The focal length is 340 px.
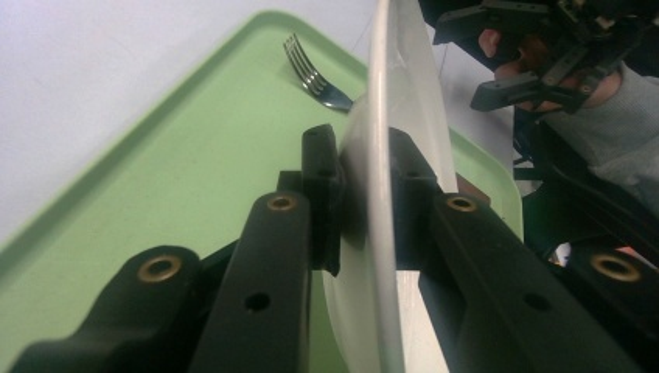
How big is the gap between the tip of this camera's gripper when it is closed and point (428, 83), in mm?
107

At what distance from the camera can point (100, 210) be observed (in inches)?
5.86

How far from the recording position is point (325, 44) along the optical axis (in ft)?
0.892

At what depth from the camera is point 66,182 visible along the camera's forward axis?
152 mm

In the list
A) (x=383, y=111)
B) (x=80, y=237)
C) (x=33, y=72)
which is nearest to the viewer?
(x=383, y=111)

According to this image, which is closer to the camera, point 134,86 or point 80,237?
point 80,237

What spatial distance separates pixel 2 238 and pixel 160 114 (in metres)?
0.084

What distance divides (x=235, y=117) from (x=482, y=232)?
173mm

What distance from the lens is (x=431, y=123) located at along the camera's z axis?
0.193 m

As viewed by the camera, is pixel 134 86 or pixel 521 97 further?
pixel 521 97

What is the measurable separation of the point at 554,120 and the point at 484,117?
0.066 meters

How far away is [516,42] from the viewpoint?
0.951 ft

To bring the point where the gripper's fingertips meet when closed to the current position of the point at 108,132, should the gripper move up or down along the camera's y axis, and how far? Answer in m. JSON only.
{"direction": "up", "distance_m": 0.023}

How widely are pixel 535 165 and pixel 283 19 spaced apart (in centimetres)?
28.0

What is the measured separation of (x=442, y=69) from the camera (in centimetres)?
37.4

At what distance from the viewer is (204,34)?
0.762 feet

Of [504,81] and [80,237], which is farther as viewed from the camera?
[504,81]

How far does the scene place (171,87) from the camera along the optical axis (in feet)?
0.604

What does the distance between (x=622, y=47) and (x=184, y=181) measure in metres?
0.299

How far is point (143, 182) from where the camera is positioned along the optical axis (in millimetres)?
164

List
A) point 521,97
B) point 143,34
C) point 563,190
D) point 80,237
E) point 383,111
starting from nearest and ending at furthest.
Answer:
1. point 383,111
2. point 80,237
3. point 143,34
4. point 521,97
5. point 563,190

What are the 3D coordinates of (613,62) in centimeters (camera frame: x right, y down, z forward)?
(19.4, -8.5, 22.9)

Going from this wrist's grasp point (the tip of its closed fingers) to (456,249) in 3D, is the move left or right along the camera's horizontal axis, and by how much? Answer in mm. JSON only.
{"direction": "right", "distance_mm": 20}

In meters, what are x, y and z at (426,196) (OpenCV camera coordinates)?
(0.024, 0.002, 0.085)

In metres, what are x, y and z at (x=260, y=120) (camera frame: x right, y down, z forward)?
(-0.045, -0.043, 0.217)

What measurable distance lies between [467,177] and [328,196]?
23.7 cm

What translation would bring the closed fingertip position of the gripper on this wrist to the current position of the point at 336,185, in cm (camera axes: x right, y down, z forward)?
(-0.3, 0.4, -2.2)
